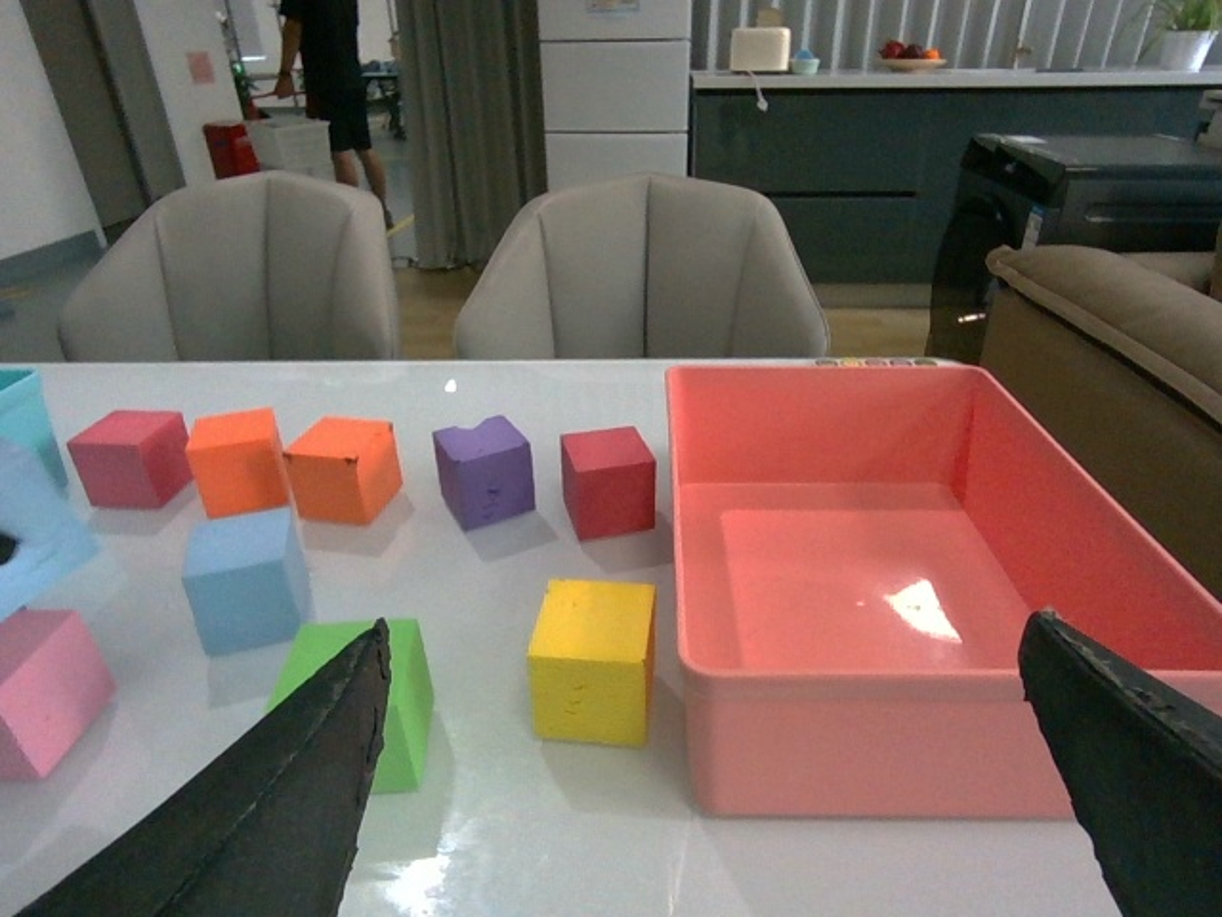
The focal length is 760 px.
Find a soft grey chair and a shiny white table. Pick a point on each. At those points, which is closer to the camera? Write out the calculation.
Soft grey chair: pixel (230, 270), depth ≈ 108.9 cm
Shiny white table: pixel (554, 820), depth ≈ 36.7 cm
Depths: 36.7 < 108.9
Closer to the camera: shiny white table
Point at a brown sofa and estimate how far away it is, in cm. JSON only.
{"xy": [1117, 344], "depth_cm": 123.0}
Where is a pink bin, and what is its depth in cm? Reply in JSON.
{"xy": [860, 746], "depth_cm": 32.6}
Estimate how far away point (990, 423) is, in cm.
55.5
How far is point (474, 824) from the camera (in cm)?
36.6
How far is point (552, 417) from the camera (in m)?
0.751
